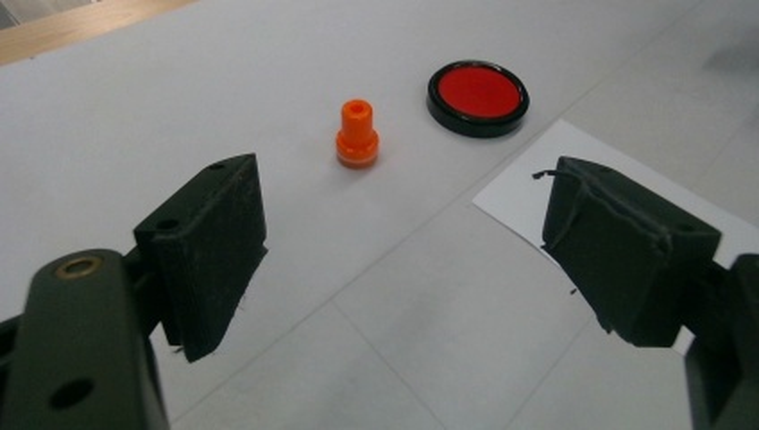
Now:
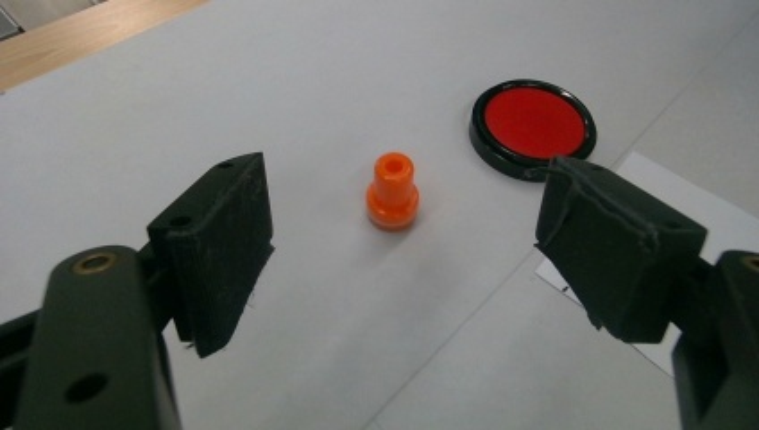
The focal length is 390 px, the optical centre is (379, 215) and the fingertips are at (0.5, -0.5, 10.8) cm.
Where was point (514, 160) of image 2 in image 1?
[462, 120]
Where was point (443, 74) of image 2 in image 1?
[407, 57]
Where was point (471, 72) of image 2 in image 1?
[432, 56]
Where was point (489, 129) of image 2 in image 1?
[442, 97]
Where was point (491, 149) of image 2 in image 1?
[443, 112]
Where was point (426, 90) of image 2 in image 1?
[393, 68]
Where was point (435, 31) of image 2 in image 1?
[404, 24]
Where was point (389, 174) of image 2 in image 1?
[352, 114]
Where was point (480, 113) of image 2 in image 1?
[435, 85]
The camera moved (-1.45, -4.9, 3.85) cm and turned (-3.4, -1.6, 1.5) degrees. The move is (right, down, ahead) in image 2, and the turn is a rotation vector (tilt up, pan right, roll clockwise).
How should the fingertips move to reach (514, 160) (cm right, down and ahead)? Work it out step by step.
Same point in image 1: (462, 120)
Lens distortion: small
With the camera's turn undone = (462, 120) rotated by (3.4, 1.6, -1.5) degrees = (472, 92)
Shift in y = 92 - 160 = -68 px
Pixels from centre = 92 - 215 = -123 px
Depth = (focal length × move down - pixels from centre × move ahead) / shift = (390 × (-4.9) - (-123) × 3.85) / (-68) = (-1911 - (-473.55)) / (-68) = -1437.45 / (-68) = 21.1 cm
Right of the camera = (x - centre x) × depth / focal length = (514 - 379) × 21.1 / 390 = 7.3 cm
Down from the camera = (y - centre y) × depth / focal length = (160 - 215) × 21.1 / 390 = -3.0 cm
From the fingertips = (right, down, depth) - fingertips = (7.3, -3.0, 21.1) - (0.5, -0.5, 10.8) = (6.8, -2.5, 10.3) cm
Between the fingers? no
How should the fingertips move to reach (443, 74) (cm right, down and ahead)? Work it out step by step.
Same point in image 1: (407, 57)
Lens distortion: small
With the camera's turn undone = (407, 57) rotated by (3.4, 1.6, -1.5) degrees = (414, 28)
Shift in y = 28 - 74 = -46 px
Pixels from centre = 28 - 215 = -187 px
Depth = (focal length × move down - pixels from centre × move ahead) / shift = (390 × (-4.9) - (-187) × 3.85) / (-46) = (-1911 - (-719.95)) / (-46) = -1191.05 / (-46) = 25.9 cm
Right of the camera = (x - centre x) × depth / focal length = (443 - 379) × 25.9 / 390 = 4.3 cm
Down from the camera = (y - centre y) × depth / focal length = (74 - 215) × 25.9 / 390 = -9.4 cm
From the fingertips = (right, down, depth) - fingertips = (4.3, -9.4, 25.9) - (0.5, -0.5, 10.8) = (3.8, -8.9, 15.1) cm
Between the fingers? no
